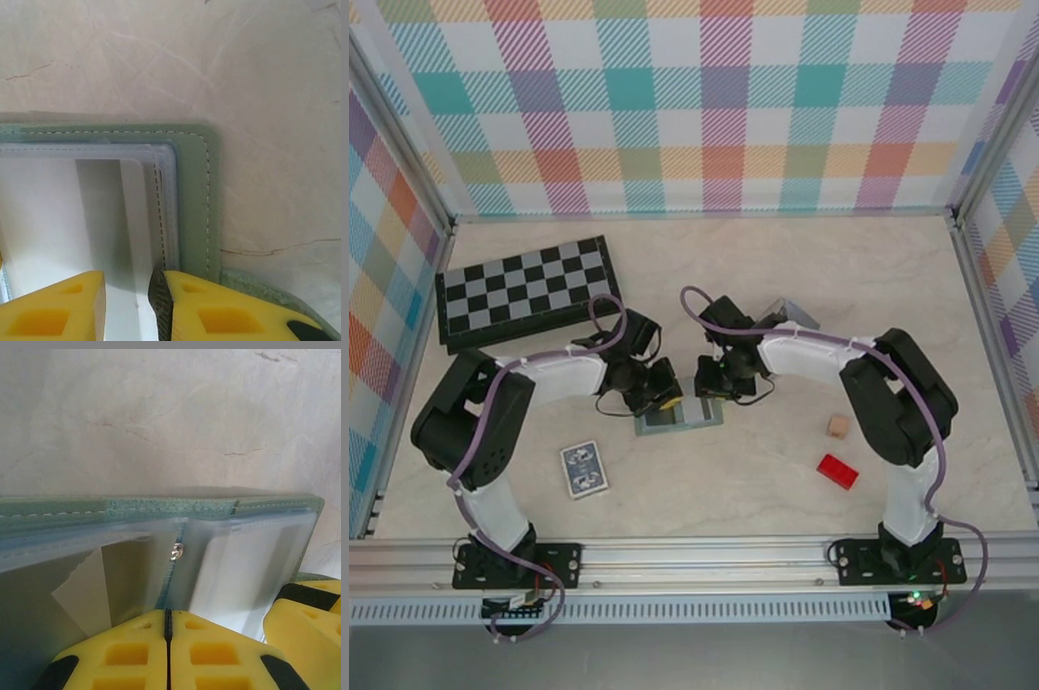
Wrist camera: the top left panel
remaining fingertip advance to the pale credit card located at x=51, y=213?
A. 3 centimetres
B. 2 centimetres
B. 2 centimetres
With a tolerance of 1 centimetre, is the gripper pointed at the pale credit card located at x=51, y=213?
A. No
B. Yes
A. No
